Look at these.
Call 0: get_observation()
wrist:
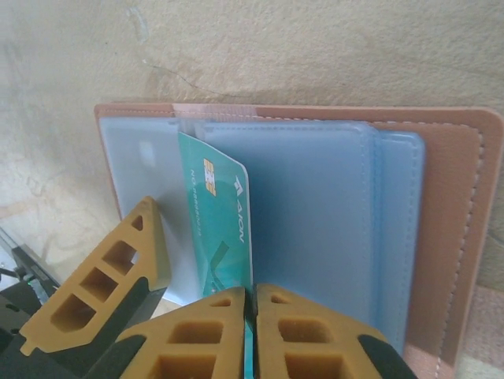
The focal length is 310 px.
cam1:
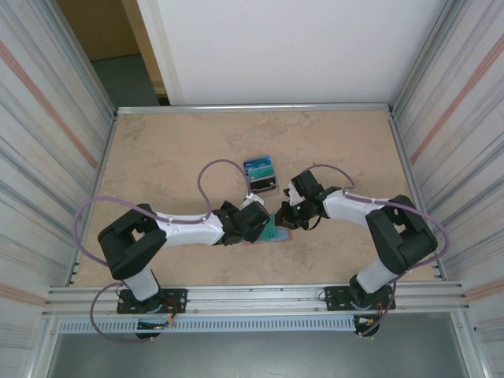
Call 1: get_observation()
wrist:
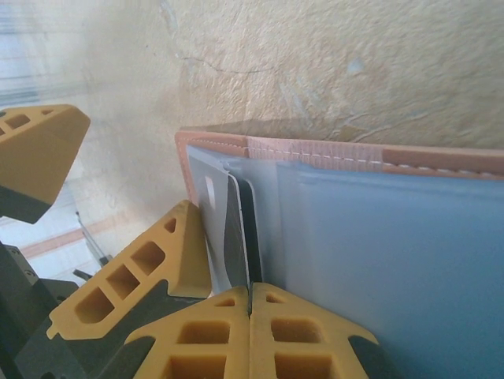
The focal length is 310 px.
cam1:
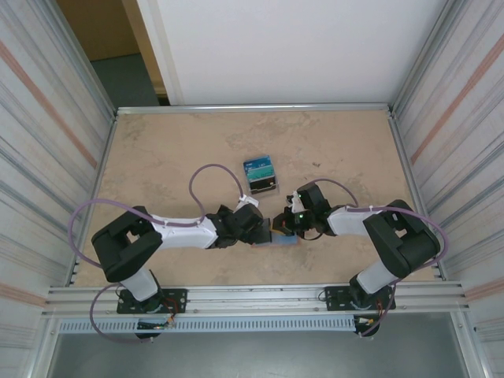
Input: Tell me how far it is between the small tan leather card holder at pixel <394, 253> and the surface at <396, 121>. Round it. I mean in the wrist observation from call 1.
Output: It's about 3 centimetres.
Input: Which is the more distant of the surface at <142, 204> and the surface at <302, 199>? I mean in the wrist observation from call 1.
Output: The surface at <142, 204> lies farther out.
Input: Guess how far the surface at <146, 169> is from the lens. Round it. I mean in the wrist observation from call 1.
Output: The depth is 20 centimetres.
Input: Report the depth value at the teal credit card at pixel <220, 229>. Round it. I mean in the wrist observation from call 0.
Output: About 11 centimetres from the camera.
